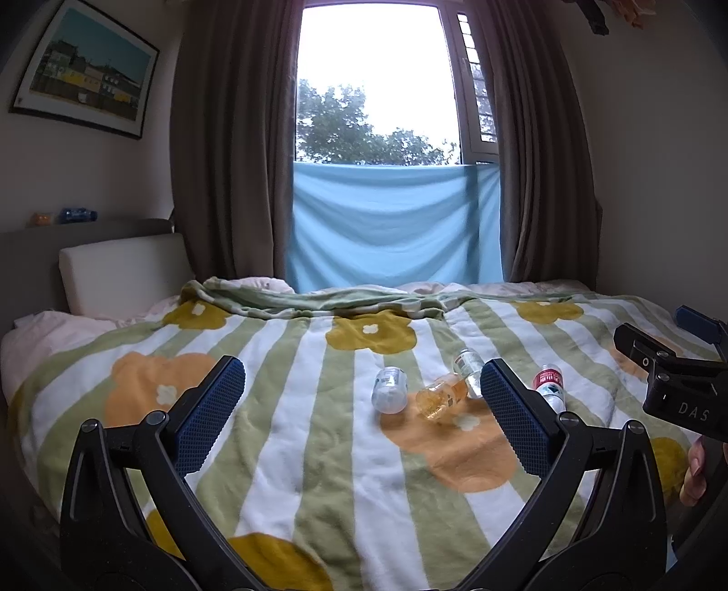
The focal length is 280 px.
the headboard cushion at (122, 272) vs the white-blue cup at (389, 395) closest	white-blue cup
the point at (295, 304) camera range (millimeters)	888
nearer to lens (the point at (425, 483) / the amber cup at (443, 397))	point at (425, 483)
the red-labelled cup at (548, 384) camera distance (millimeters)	365
